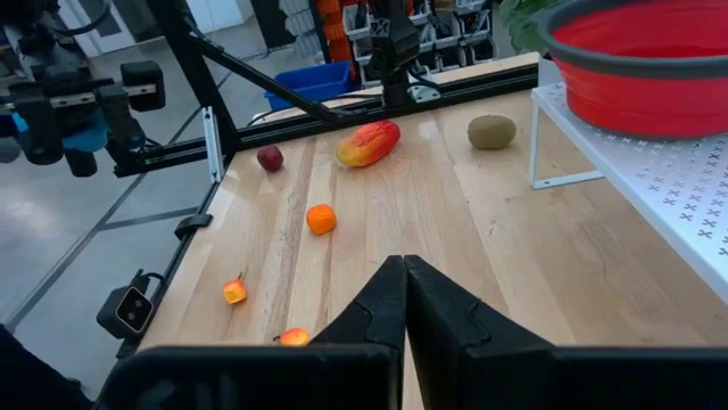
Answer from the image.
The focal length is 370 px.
What distance separates the brown oval toy fruit seen at (491, 129) from the camera? (Unit: inches)
~22.0 inches.

What distance separates the large red-yellow oblong fruit seen at (370, 144) from the camera? (Unit: inches)
~23.9 inches.

1 inch of clearance, enough for the large red-yellow oblong fruit seen at (370, 144)? (yes/no)
No.

I'm curious how wide the brown oval toy fruit seen at (491, 129) is. (Unit: inches)
~2.0 inches.

the large red-yellow oblong fruit seen at (370, 144) vs the brown oval toy fruit seen at (491, 129), which is bigger irl
The large red-yellow oblong fruit.

